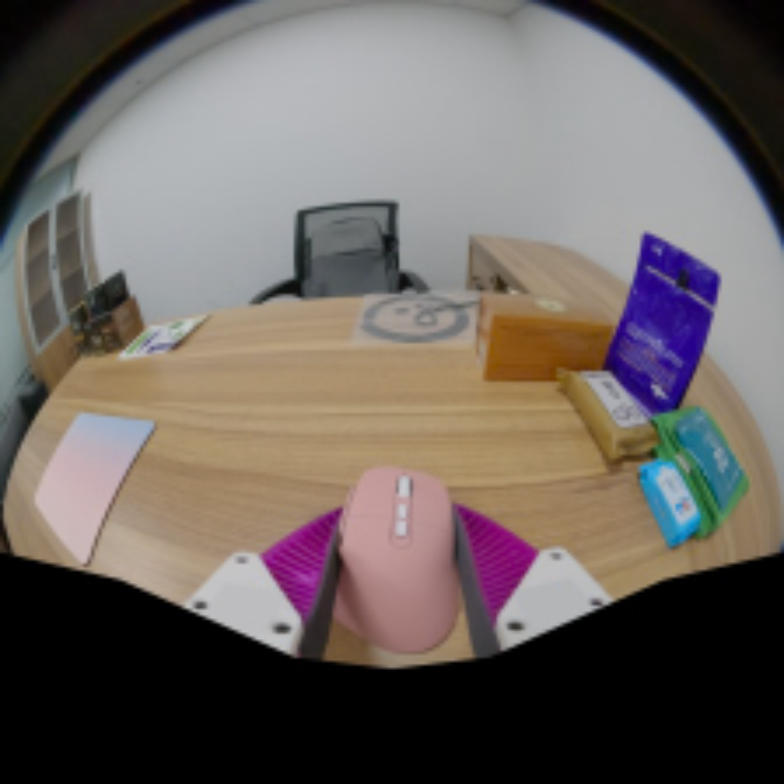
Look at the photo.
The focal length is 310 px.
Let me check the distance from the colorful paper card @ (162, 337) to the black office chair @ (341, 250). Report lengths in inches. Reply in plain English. Around 28.5 inches.
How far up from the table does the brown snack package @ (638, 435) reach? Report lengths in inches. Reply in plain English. I'd say 1.3 inches.
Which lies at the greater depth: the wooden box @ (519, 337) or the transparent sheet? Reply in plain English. The transparent sheet sits farther back.
